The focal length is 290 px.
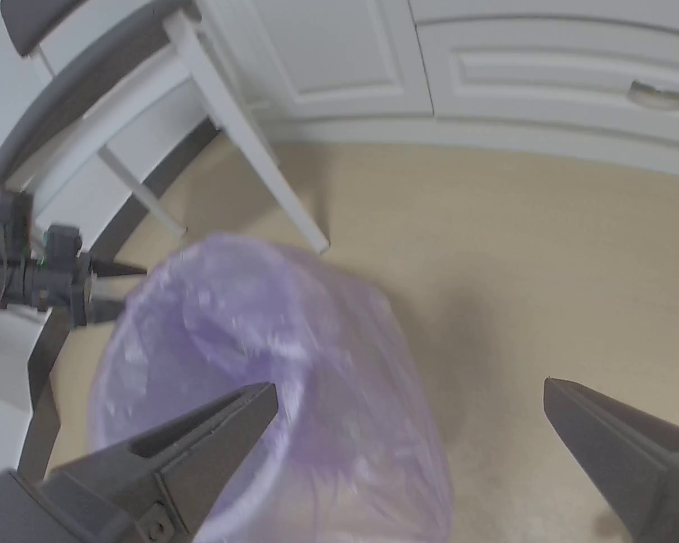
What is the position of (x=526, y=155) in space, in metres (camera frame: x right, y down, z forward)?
(0.355, -0.222, 0.454)

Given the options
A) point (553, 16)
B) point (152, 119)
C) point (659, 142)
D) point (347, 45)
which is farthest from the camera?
point (152, 119)

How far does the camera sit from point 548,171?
0.416 meters

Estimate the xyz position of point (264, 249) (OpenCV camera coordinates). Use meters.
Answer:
(-0.057, -0.016, 0.223)

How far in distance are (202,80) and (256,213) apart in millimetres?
425

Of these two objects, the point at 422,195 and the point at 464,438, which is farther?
the point at 422,195

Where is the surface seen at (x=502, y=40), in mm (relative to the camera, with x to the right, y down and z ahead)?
(228, -345, 306)

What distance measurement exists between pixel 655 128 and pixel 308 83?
0.694m

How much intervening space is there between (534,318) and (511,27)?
1.381 ft

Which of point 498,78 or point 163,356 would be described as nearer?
point 163,356

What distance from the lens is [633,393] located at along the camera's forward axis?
217 millimetres

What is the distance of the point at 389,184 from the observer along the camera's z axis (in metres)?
0.564

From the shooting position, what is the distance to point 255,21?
0.495 meters

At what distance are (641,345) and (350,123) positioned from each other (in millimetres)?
710

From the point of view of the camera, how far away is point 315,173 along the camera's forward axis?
2.274 feet

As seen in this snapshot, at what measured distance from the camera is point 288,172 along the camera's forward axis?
74.4cm

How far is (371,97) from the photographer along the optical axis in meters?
0.538

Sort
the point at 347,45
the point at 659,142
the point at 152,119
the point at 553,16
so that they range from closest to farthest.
the point at 553,16
the point at 659,142
the point at 347,45
the point at 152,119

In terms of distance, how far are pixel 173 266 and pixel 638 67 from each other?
2.066 ft

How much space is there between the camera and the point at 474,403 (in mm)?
310

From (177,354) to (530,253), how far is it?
46.2 cm

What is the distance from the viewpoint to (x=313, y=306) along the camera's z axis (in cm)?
19.0

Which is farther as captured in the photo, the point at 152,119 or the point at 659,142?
the point at 152,119
